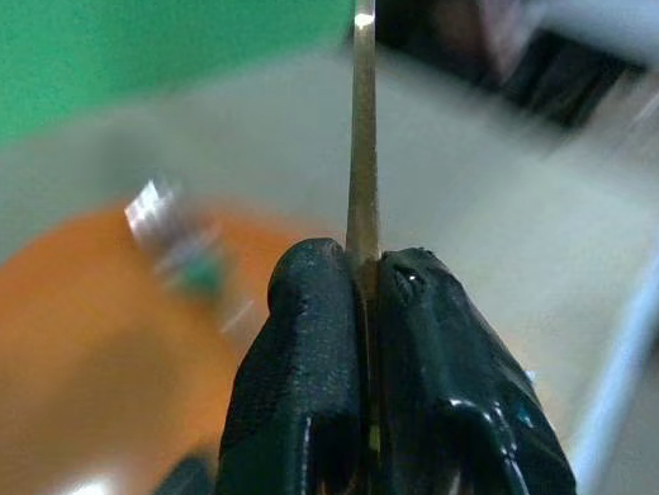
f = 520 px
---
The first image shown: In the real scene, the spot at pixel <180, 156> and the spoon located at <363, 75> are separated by 247 mm, point to point.
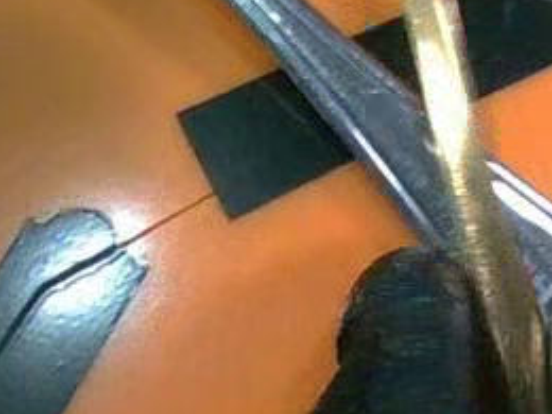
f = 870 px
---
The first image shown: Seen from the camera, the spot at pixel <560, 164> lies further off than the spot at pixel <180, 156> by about 83 mm.
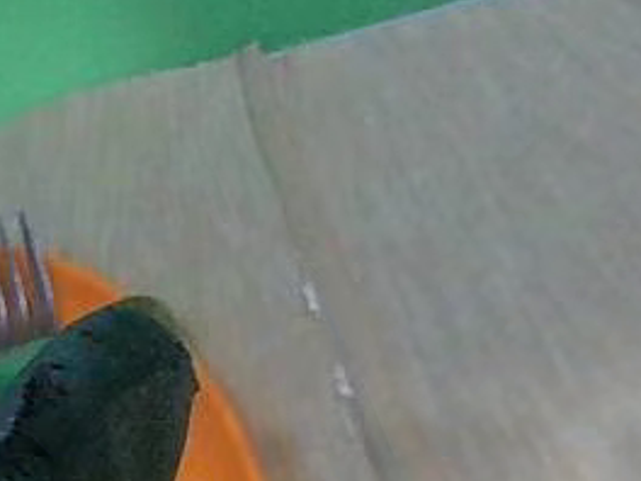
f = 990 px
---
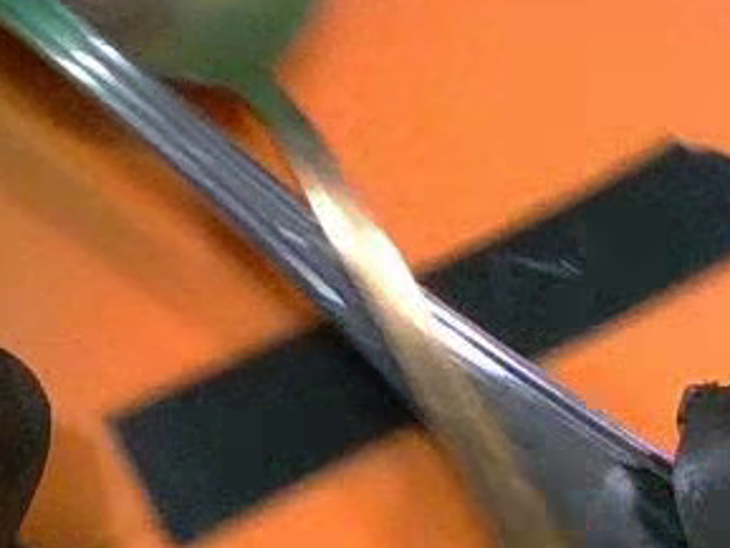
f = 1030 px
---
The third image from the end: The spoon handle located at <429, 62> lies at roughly 117 mm from the camera.
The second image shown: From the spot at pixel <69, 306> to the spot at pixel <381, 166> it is 44 mm.
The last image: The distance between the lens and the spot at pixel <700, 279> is 132 mm.
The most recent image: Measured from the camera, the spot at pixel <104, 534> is 103 mm away.
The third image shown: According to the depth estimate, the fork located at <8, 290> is 278 mm from the camera.
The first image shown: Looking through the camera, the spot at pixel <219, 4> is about 395 mm away.
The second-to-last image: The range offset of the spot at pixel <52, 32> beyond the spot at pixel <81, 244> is 61 mm.
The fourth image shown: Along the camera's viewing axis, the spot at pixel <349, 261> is 115 mm out.
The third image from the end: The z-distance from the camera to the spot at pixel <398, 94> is 114 mm.
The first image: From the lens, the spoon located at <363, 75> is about 117 mm away.
